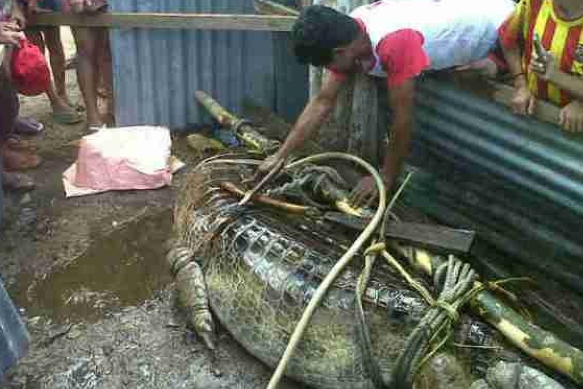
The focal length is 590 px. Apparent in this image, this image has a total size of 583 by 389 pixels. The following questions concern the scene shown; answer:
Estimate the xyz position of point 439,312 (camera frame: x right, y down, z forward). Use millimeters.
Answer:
(712, 568, 2838)

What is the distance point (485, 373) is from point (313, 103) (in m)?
1.97

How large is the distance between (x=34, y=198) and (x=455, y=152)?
333 centimetres

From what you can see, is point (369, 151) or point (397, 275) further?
point (369, 151)

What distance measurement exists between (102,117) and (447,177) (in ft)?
12.3

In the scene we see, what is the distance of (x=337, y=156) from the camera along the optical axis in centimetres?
381

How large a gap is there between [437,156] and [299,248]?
1183mm

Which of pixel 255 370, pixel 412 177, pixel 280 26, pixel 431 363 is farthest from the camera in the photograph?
pixel 280 26

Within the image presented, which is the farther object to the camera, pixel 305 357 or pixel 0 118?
pixel 0 118

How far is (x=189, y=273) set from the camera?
3.70m

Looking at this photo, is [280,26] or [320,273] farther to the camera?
[280,26]

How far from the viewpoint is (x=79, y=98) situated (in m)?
6.66

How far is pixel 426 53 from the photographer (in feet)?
11.5

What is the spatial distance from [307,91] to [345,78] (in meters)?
1.87

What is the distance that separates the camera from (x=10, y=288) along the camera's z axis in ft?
12.7

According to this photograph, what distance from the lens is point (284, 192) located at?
12.6 feet

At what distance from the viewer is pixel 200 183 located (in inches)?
167

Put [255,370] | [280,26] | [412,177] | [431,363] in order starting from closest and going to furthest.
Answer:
[431,363]
[255,370]
[412,177]
[280,26]

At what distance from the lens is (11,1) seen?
4938 millimetres

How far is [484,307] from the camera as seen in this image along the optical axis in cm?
285

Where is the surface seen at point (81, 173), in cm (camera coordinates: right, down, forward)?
(-174, -17, 494)

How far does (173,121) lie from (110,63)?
102 cm

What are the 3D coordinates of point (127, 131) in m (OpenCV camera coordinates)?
(-1.41, -0.54, 5.09)
